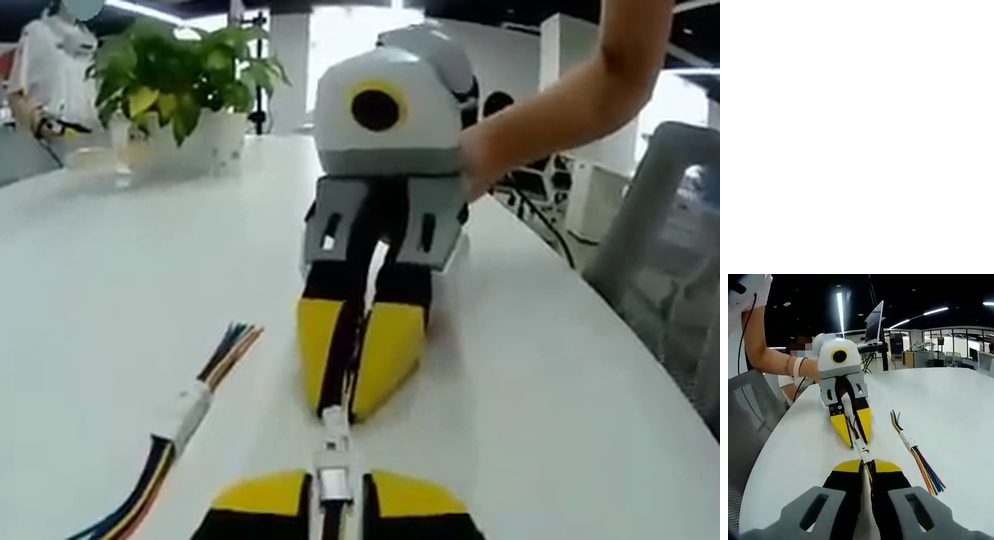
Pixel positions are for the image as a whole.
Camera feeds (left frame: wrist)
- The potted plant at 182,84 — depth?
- around 57.4cm
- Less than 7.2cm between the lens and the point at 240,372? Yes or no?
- no
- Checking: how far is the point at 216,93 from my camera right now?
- around 61.8cm
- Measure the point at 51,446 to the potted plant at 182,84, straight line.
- around 62.8cm
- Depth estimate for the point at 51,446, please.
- around 11.1cm
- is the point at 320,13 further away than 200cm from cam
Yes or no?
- yes
